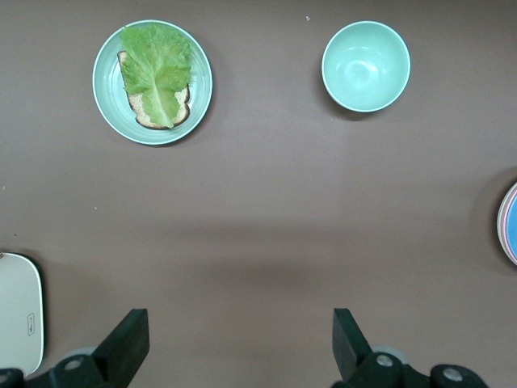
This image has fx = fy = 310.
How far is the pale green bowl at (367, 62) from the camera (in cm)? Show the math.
Actual span ≈ 13.7 cm
Edges: (365, 21), (365, 111)
Span in the image = 111 − 21 = 90 px
Distance from the camera = focal length × actual span / span in the image = 310 × 13.7 / 90 = 47.2 cm
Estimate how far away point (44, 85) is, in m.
0.54
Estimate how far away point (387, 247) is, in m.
0.56
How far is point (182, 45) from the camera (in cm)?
49.8
